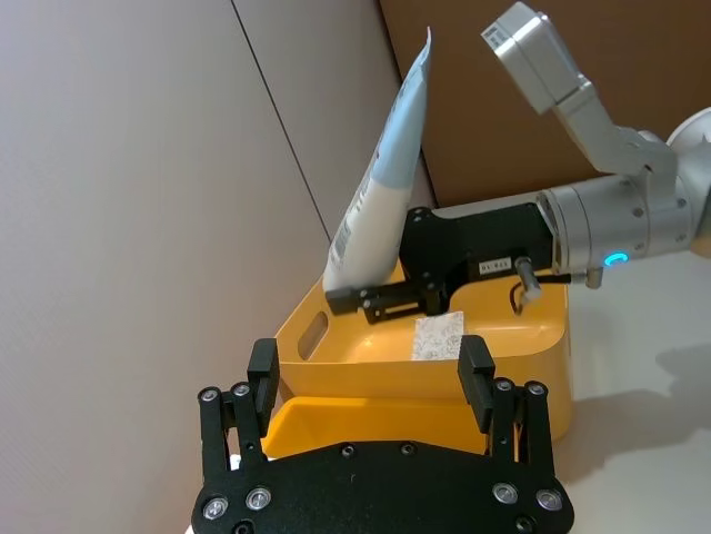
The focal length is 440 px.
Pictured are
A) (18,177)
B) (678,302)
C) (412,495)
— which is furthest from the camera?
(678,302)

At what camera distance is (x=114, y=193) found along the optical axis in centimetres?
34.1

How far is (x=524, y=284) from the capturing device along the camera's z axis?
0.27 m

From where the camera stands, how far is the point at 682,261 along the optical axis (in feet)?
1.80

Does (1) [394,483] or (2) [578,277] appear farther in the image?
(2) [578,277]

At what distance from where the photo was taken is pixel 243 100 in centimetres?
48.3

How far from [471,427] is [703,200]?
0.784 ft

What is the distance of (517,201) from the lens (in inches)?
35.28

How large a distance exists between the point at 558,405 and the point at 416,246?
193mm

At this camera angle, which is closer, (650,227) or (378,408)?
(650,227)

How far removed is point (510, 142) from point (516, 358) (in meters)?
0.66

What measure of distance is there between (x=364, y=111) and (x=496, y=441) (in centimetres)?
69.6

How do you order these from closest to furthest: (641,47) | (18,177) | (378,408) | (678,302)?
(18,177) → (378,408) → (678,302) → (641,47)

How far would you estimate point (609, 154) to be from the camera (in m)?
0.23

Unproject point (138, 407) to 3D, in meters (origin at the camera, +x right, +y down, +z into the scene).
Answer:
(-0.170, 0.109, 0.342)

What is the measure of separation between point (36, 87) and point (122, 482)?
0.29m

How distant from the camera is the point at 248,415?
146 millimetres

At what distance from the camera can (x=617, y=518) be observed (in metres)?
0.32

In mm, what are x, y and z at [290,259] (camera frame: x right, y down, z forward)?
(-78, -11, 537)

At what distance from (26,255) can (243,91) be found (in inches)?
11.43

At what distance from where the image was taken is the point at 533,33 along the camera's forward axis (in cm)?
19.5

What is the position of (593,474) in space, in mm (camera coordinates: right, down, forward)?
(195, 167, 353)

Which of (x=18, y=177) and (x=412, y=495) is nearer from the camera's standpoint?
(x=412, y=495)
